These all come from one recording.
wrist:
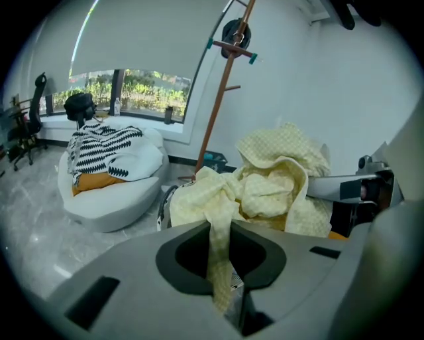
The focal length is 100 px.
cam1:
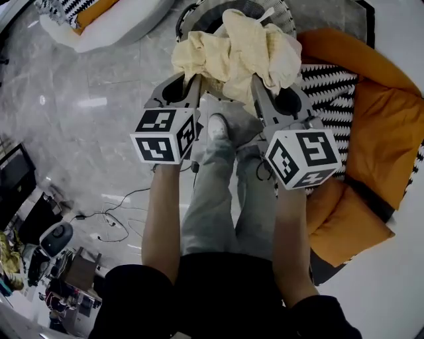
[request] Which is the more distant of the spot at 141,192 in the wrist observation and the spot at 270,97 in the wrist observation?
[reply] the spot at 270,97 in the wrist observation
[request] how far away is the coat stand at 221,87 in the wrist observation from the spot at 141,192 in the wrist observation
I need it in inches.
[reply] around 26.8 inches
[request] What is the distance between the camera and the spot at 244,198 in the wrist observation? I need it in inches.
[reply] around 4.2 inches
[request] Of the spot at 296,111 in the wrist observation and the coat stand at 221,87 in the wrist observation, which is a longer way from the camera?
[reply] the spot at 296,111 in the wrist observation
